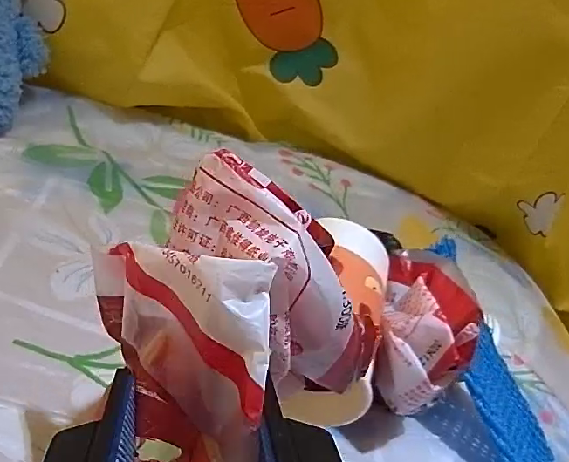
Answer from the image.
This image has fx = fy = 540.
Say the depth of point 389,314. Answer: ~247 mm.
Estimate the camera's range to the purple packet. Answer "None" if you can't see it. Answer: None
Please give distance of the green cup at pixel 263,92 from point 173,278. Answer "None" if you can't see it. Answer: None
Which one is less deep in the scene, point 237,440 or point 34,165? Answer: Point 237,440.
Which is nearer to us in this shot, point 370,108 or the crumpled red-and-white wrapper at pixel 200,311? Answer "None" if you can't see it. Answer: The crumpled red-and-white wrapper at pixel 200,311.
What depth would a depth sensor at the camera report for the tipped paper cup? Answer "None" if you can't see it. Answer: ~236 mm.
